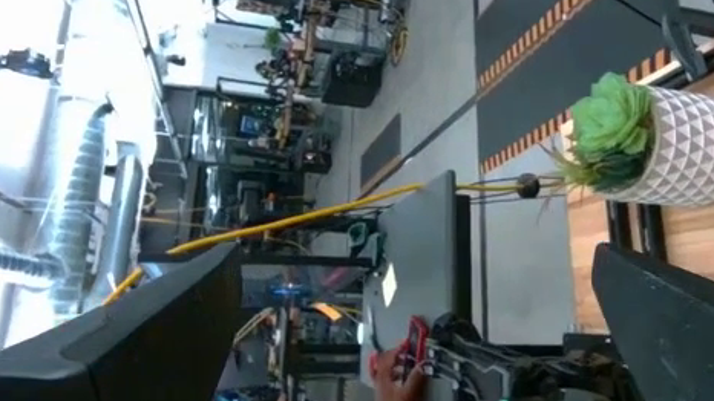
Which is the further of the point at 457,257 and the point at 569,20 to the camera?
the point at 569,20

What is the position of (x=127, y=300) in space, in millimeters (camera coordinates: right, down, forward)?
(-35, 15, 79)

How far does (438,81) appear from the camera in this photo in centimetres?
335.7

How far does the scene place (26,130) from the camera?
13.076 feet

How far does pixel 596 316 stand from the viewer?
28.13 inches

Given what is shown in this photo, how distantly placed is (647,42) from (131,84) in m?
4.159

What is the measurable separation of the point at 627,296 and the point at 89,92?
491.7 centimetres

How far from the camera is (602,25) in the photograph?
1818mm

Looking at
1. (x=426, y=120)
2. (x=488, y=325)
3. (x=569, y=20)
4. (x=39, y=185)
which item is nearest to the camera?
(x=569, y=20)

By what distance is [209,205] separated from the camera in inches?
202.12

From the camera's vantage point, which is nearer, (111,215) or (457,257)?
(457,257)

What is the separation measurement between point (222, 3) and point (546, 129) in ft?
11.884

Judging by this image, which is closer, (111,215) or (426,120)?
(426,120)

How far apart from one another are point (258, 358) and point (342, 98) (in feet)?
8.492

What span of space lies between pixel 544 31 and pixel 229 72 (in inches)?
139.05

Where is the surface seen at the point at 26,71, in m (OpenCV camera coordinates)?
(-2.474, -0.975, 3.786)

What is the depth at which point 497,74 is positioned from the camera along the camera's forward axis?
2.577m

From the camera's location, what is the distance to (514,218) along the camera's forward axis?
7.741 feet

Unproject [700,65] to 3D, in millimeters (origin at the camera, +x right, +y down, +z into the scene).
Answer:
(390, -154, 537)

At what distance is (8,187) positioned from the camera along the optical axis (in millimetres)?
3822

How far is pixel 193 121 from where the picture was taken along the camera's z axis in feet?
16.506

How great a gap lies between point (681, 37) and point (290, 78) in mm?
4766

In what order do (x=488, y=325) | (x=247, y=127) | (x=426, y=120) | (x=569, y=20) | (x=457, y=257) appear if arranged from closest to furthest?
(x=457, y=257) < (x=569, y=20) < (x=488, y=325) < (x=426, y=120) < (x=247, y=127)
